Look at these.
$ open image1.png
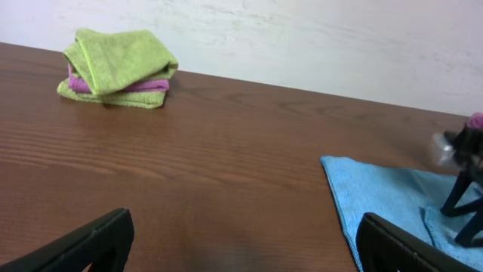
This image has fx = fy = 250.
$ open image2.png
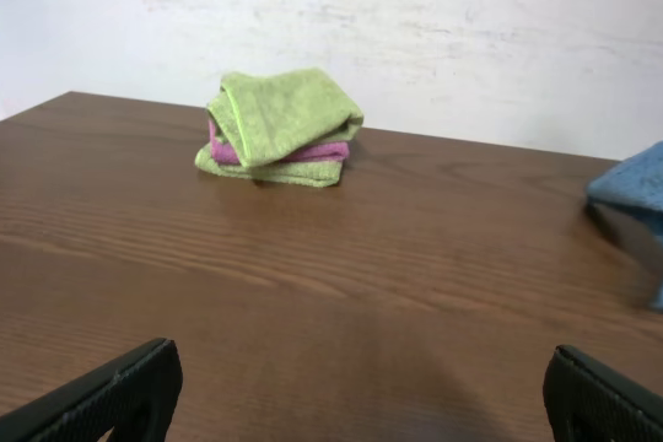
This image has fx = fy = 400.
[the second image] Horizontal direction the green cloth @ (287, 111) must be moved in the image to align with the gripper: right.
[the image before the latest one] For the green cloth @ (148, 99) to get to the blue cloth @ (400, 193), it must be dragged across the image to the right.
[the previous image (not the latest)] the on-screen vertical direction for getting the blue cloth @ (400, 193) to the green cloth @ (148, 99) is up
